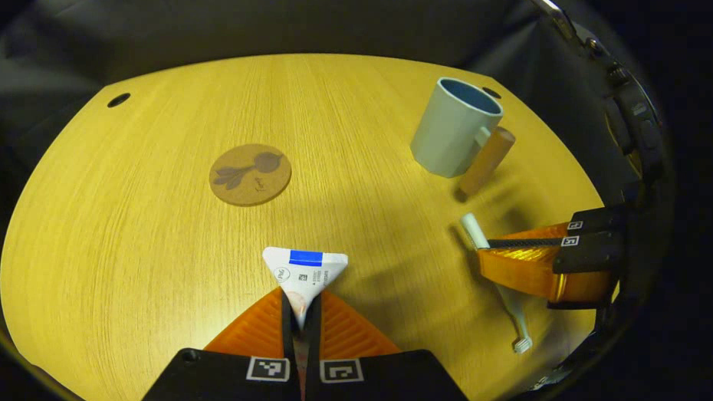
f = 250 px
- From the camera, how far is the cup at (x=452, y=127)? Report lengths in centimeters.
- Somewhere near 19.3 centimeters.
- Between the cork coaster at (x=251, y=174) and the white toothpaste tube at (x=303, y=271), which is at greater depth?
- Probably the cork coaster.
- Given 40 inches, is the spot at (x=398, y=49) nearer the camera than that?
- yep
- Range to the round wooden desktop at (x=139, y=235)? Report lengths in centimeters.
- Somewhere near 14.2 centimeters.
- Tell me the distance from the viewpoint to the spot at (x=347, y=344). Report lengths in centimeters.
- It's roughly 8.9 centimeters from the lens.
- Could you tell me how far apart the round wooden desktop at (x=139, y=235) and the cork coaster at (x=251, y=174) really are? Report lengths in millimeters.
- It comes to 120 millimeters.
